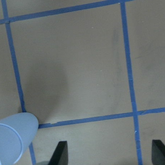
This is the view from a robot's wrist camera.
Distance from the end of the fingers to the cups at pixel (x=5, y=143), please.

That's about 17.7 cm.

